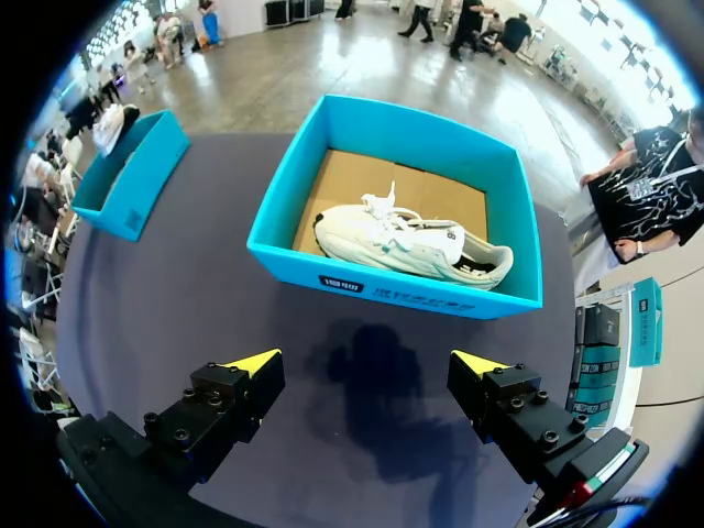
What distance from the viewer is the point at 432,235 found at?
0.281 meters

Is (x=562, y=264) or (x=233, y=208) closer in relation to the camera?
(x=233, y=208)

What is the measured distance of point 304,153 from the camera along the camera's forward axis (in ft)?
1.015

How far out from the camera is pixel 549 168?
5.784 feet

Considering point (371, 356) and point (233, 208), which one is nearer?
point (371, 356)

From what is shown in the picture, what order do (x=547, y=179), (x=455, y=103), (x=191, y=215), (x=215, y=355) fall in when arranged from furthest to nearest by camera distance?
(x=455, y=103) > (x=547, y=179) > (x=191, y=215) > (x=215, y=355)

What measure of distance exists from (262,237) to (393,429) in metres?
0.340

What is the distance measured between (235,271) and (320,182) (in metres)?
0.223

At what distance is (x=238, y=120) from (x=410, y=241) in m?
2.080

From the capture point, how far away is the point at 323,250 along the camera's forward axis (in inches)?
13.13

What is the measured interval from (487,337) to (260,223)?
0.397 metres

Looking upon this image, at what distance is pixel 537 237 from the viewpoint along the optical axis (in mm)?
276

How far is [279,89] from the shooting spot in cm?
162.5

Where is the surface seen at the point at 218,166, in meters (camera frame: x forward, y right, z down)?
(0.408, -0.339, -0.236)

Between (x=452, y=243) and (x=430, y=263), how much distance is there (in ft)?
0.123

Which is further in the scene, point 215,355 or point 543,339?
point 543,339

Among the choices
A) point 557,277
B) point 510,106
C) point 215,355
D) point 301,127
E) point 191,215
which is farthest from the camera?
point 510,106

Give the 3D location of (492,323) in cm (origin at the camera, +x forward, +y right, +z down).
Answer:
(37.2, 22.7, 9.7)

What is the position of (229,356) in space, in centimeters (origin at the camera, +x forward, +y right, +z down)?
(31.0, -22.5, 14.1)

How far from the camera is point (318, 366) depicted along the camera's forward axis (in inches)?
12.80

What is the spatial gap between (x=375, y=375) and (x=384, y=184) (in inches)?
13.36

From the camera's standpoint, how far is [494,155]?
35.3cm

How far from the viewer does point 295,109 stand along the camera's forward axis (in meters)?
1.530
